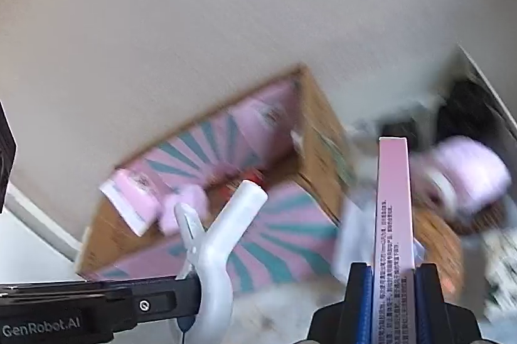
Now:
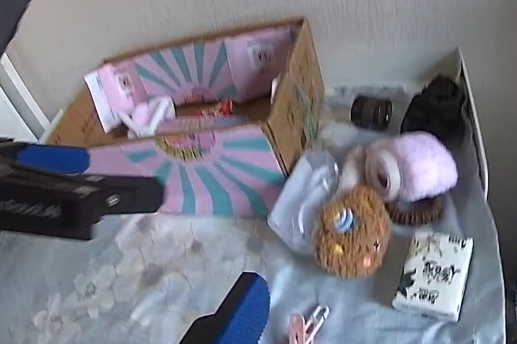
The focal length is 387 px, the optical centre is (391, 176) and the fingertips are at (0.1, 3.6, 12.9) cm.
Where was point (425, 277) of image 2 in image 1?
[511, 279]
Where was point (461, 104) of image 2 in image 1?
[483, 99]
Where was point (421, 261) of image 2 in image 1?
[501, 264]
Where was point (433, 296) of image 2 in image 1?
out of view
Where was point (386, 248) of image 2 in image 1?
[462, 265]
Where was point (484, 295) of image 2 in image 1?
out of view
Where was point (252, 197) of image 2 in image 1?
[309, 257]
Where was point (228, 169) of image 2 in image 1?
[277, 236]
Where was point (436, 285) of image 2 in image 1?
out of view
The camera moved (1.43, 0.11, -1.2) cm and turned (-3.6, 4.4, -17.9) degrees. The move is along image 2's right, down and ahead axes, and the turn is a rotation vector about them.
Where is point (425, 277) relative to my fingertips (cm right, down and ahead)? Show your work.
Match in image 1: (511, 279)
Lens distortion: too large to triangulate
Estimated depth ≈ 26.3 cm
Right of the camera ≈ 2.4 cm
Down from the camera ≈ 7.1 cm
Offset = (right, down, depth) - fingertips = (2.4, 7.1, 26.3) - (0.1, 3.6, 12.9) = (2.3, 3.5, 13.4) cm
Between the fingers? no
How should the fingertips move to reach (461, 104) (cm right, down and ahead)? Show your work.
Match in image 1: (483, 99)
Lens distortion: too large to triangulate
Estimated depth ≈ 35.8 cm
Right of the camera = (x - centre x) × depth / focal length = (461 - 391) × 35.8 / 387 = 6.5 cm
Down from the camera = (y - centre y) × depth / focal length = (104 - 176) × 35.8 / 387 = -6.7 cm
Offset = (right, down, depth) - fingertips = (6.5, -6.7, 35.8) - (0.1, 3.6, 12.9) = (6.4, -10.3, 22.9) cm
Between the fingers? no
